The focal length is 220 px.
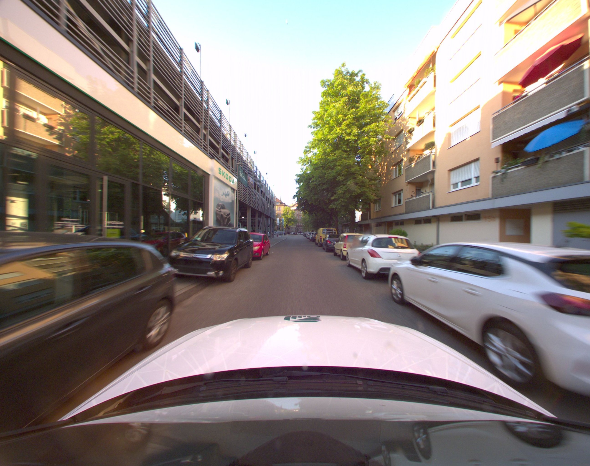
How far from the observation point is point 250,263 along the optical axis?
9.48m

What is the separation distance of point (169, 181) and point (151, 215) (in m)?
25.5

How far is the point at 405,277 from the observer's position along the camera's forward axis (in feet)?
14.6

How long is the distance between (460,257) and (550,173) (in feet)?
28.1

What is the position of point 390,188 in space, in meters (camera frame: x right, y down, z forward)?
(9.43, -4.47, 22.92)

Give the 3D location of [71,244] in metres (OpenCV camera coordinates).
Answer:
(-2.10, 0.11, 2.04)

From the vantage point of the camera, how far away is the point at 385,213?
2417 centimetres

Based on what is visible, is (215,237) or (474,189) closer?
(215,237)

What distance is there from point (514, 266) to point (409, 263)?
203 cm

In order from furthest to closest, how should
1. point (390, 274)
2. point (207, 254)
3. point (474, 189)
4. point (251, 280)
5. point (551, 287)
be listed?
point (474, 189)
point (251, 280)
point (207, 254)
point (390, 274)
point (551, 287)

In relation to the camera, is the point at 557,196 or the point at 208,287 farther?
the point at 557,196

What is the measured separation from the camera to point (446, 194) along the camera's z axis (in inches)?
558

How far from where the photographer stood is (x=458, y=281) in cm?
302

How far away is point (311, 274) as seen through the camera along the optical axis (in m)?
7.69

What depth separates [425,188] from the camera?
18607mm

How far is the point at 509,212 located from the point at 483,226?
1.23 m

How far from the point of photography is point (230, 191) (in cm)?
1744

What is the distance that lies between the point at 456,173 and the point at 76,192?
3126cm

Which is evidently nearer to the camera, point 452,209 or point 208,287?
point 208,287

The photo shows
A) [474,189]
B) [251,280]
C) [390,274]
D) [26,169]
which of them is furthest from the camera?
[26,169]

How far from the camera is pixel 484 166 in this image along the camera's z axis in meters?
11.3

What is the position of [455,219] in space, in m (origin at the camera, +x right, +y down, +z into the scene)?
(9.61, -0.72, 13.54)

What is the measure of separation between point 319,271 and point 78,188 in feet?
83.1
